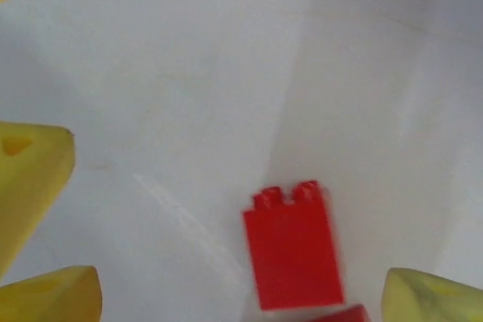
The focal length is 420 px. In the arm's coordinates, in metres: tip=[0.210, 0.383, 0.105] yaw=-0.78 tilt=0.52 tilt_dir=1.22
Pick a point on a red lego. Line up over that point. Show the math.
Red lego: pixel (292, 245)
Where the gripper would land: (280, 231)
Error right in the image ≈ 0.005 m
Error up in the image ≈ -0.005 m
Image right, in the arm's axes = (cos(yaw), sin(yaw)) = (cos(-0.78), sin(-0.78)) = (0.711, -0.703)
Image up, in the arm's axes = (-sin(yaw), cos(yaw)) = (0.703, 0.711)
Move = error right × image right + error up × image up = 0.005 × (0.711, -0.703) + (-0.005) × (0.703, 0.711) = (0.000, -0.007) m
Goal = tip + move = (0.210, 0.383) + (0.000, -0.007) = (0.210, 0.376) m
Distance to move = √(0.000² + (-0.007)²) = 0.007 m
Lined up before moving (within 0.02 m)? 0.007 < 0.02, so yes
